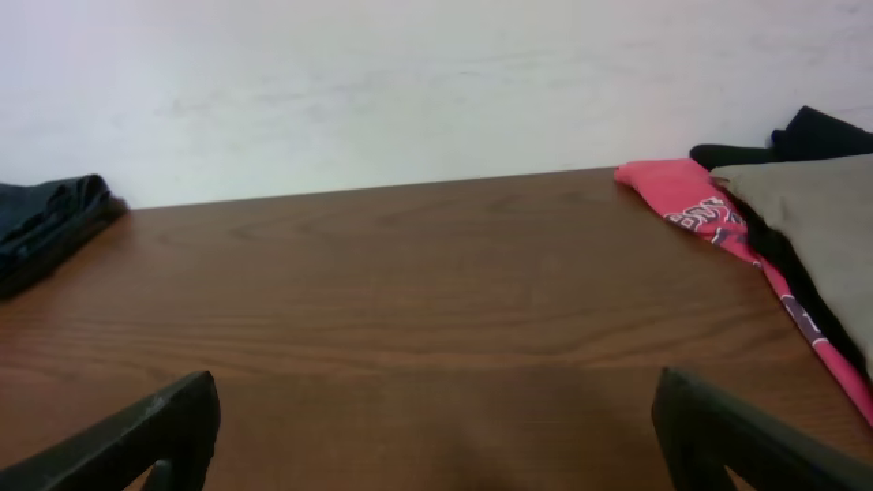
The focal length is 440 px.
Tell me the distance from the camera to the beige garment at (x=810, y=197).

approx. 38.6 centimetres

How far must I translate sideways so my jaws align with the beige garment?

right by 33.1 centimetres

